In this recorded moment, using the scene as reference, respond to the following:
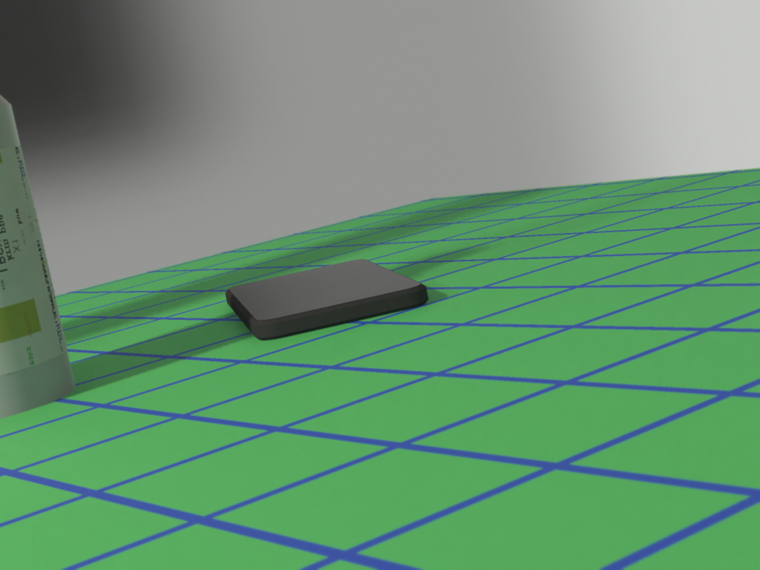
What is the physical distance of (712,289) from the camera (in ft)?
1.664

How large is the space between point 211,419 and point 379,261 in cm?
33.5

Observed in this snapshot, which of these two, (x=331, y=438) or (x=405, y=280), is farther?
(x=405, y=280)

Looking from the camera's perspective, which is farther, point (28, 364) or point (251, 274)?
point (251, 274)

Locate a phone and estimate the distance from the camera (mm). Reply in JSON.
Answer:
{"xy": [323, 298], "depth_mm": 618}

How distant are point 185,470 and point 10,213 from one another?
18.2 cm

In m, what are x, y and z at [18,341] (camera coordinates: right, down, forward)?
(-0.130, 0.020, 0.537)

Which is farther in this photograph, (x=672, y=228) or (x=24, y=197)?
(x=672, y=228)

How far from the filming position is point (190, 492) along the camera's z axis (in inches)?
14.58

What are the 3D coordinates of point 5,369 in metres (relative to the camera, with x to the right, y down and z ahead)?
(-0.134, 0.030, 0.533)

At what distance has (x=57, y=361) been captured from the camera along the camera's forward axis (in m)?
0.553

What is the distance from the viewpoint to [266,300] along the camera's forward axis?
2.125 feet

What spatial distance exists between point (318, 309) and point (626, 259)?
13.0 centimetres

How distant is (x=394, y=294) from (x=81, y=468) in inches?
7.88

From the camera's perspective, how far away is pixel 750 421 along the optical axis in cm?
33.3

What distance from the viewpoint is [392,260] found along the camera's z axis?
77.4cm

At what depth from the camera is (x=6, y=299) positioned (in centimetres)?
53.4

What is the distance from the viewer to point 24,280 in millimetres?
541
